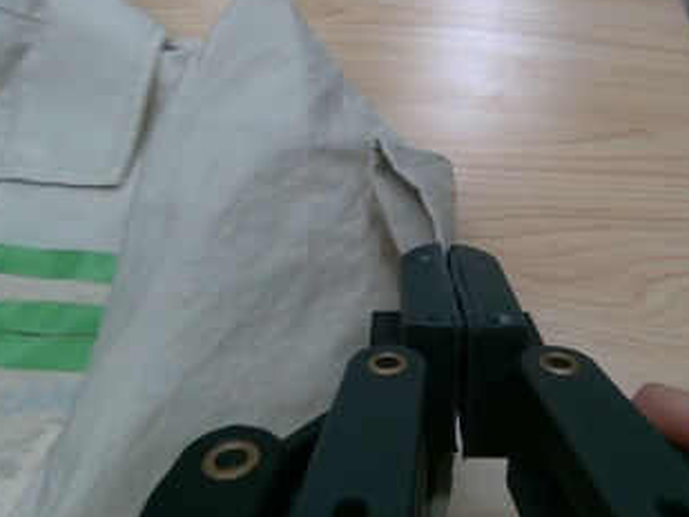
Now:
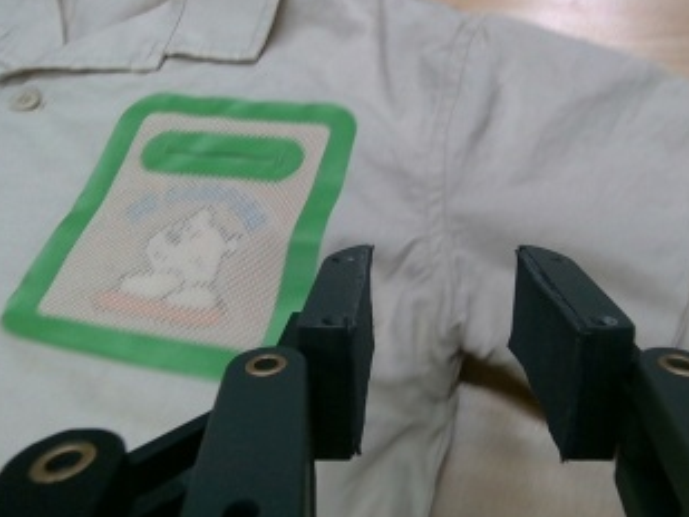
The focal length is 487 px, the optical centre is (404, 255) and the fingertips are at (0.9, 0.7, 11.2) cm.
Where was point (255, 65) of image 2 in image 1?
[119, 190]
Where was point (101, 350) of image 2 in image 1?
out of view
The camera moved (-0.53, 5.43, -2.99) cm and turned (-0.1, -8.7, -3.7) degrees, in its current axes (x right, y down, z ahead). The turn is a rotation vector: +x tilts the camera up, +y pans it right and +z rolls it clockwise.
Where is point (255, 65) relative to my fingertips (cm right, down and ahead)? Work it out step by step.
Same point in image 1: (119, 190)
Lens distortion: small
Without the rotation = (119, 190) rotated by (0.1, 8.7, 3.7) degrees = (215, 179)
Shift in y = 179 - 65 = 114 px
Pixels from centre = 179 - 255 = -76 px
Depth = (focal length * move down - pixels from centre * move ahead) / shift = (487 * 5.43 - (-76) * (-2.99)) / 114 = (2644.41 - 227.24) / 114 = 2417.17 / 114 = 21.2 cm
Right of the camera = (x - centre x) * depth / focal length = (255 - 404) * 21.2 / 487 = -6.5 cm
Down from the camera = (y - centre y) * depth / focal length = (65 - 255) * 21.2 / 487 = -8.3 cm
From the fingertips = (right, down, depth) - fingertips = (-6.5, -8.3, 21.2) - (0.9, 0.7, 11.2) = (-7.4, -9.0, 10.0) cm
Would closing now pinch that exact spot? no
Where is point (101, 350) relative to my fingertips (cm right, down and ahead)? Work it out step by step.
Same point in image 1: out of view, so can't triangulate
Estimated depth ~ 13.3 cm
Right of the camera = (x - centre x) * depth / focal length = (101 - 404) * 13.3 / 487 = -8.3 cm
Down from the camera = (y - centre y) * depth / focal length = (350 - 255) * 13.3 / 487 = 2.6 cm
From the fingertips = (right, down, depth) - fingertips = (-8.3, 2.6, 13.3) - (0.9, 0.7, 11.2) = (-9.2, 1.9, 2.1) cm
Would closing now pinch that exact spot? no
